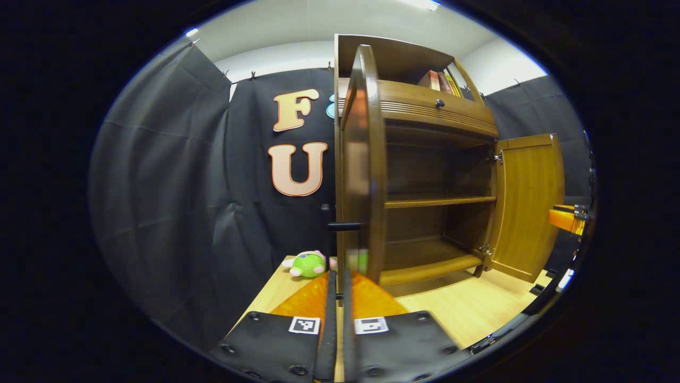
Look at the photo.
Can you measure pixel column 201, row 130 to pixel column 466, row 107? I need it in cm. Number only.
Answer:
109.9
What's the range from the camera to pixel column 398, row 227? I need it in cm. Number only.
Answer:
76.8
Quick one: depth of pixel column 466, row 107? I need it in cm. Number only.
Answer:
35.9
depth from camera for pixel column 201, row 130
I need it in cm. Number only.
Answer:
56.6
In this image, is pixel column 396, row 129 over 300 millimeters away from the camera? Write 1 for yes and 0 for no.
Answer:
1
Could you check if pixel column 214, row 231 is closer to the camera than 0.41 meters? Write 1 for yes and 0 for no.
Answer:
0
